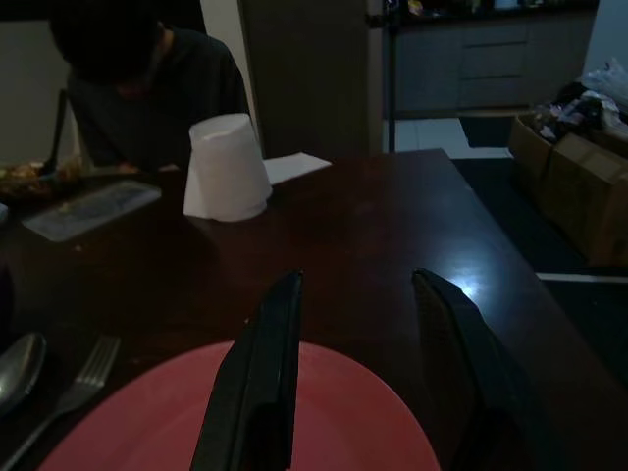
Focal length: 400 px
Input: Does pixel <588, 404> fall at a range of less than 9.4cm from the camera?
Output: No.
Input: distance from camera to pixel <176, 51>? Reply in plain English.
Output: The z-distance from the camera to pixel <176, 51> is 90.2cm.
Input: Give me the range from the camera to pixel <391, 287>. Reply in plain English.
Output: From the viewpoint of this photo, pixel <391, 287> is 35.5cm away.
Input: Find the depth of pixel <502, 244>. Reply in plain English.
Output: The camera sees pixel <502, 244> at a depth of 39.2cm.
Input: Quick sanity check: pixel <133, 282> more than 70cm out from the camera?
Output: No.
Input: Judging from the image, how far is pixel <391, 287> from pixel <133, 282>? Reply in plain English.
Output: The distance from pixel <391, 287> to pixel <133, 282> is 26.0cm.
